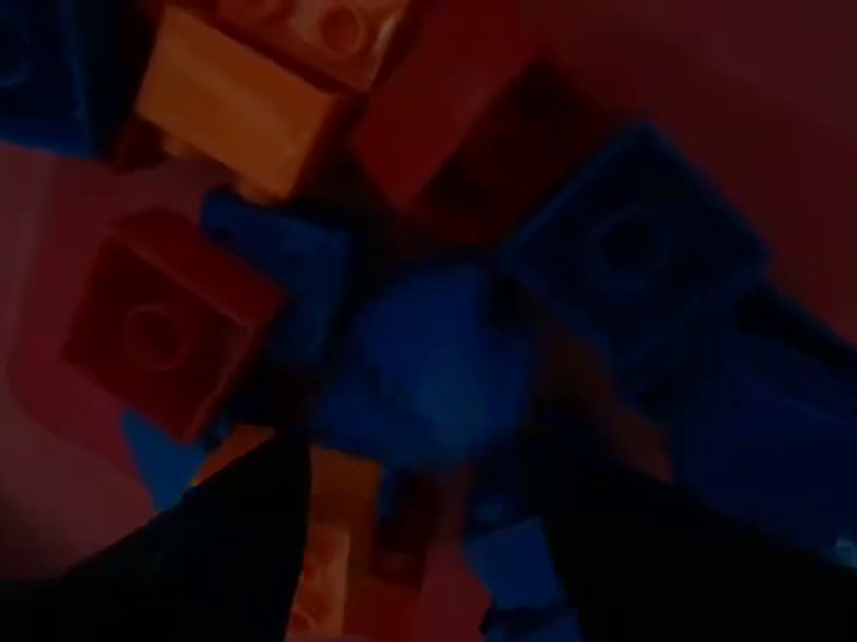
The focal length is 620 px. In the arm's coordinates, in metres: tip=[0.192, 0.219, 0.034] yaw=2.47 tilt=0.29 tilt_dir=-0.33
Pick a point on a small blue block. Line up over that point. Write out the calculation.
Small blue block: at (12, 69)
Where the gripper would land: (436, 432)
Error right in the picture ≈ -0.074 m
Error up in the picture ≈ 0.061 m
Picture right, in the arm's axes = (cos(yaw), sin(yaw)) = (cos(2.47), sin(2.47)) = (-0.783, 0.622)
Picture up, in the arm's axes = (-sin(yaw), cos(yaw)) = (-0.622, -0.783)
Move = error right * picture right + error up * picture up = -0.074 * (-0.783, 0.622) + 0.061 * (-0.622, -0.783) = (0.020, -0.094) m
New position = tip + move = (0.192, 0.219) + (0.020, -0.094) = (0.212, 0.125) m
Distance to move = sqrt(0.020^2 + (-0.094)^2) = 0.096 m
Lined up already (within 0.02 m)? 0.096 >= 0.02, so no
